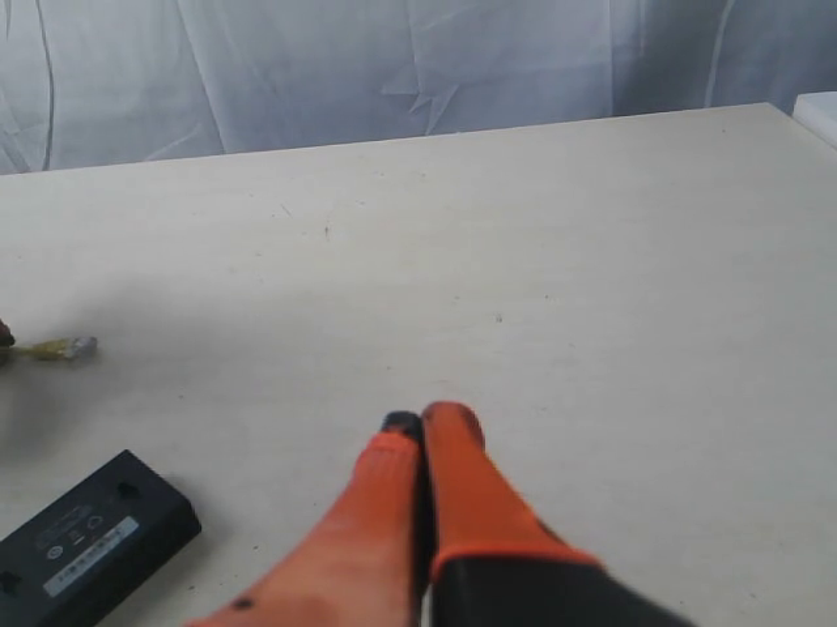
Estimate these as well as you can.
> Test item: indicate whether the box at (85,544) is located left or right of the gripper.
left
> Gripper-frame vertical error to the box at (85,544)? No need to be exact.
13 cm down
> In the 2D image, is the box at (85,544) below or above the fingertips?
below
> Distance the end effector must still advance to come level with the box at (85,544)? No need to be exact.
13 cm
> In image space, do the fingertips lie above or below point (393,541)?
above
